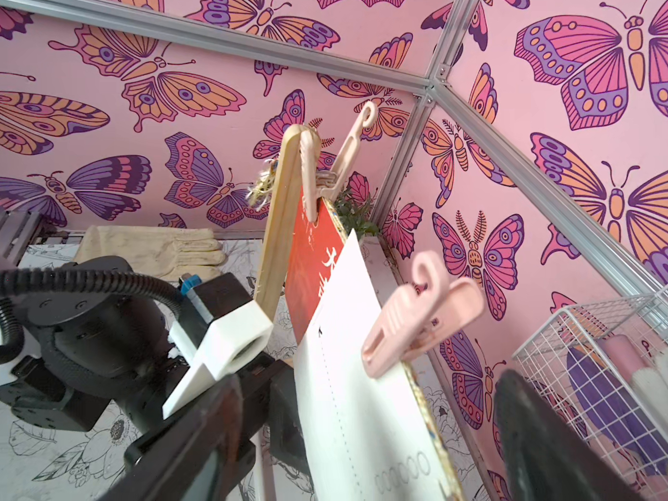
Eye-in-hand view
Looking through the camera, the red card at 317,243 is about 21.5 cm away.
In the photo, the red card at 317,243 is found to the left of the gripper.
